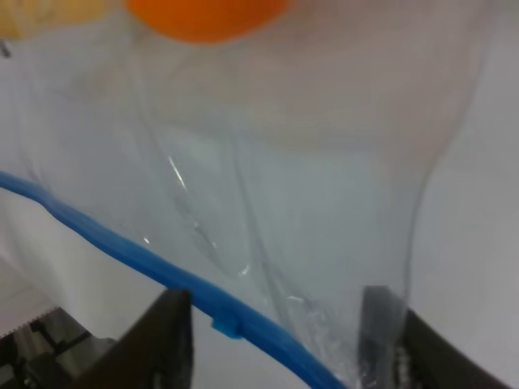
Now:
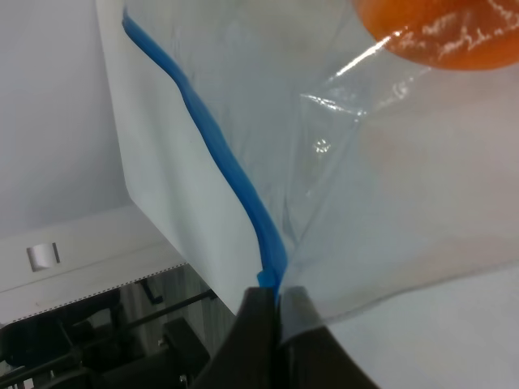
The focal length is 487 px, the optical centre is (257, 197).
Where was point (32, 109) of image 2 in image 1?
out of view
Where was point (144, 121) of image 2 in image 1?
out of view
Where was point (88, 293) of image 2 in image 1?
out of view
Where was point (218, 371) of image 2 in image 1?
on the gripper
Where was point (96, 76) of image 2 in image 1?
out of view
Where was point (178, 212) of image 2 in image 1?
[23, 245]
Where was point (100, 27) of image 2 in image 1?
out of view
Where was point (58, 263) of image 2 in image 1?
out of view
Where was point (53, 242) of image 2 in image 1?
out of view
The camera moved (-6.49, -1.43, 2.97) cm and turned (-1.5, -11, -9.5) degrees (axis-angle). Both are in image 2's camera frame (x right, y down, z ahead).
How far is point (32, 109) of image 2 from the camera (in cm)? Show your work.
In image 1: out of view, so can't triangulate
Depth: about 67.9 cm
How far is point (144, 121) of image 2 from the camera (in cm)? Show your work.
In image 1: out of view, so can't triangulate
Depth: about 59.0 cm
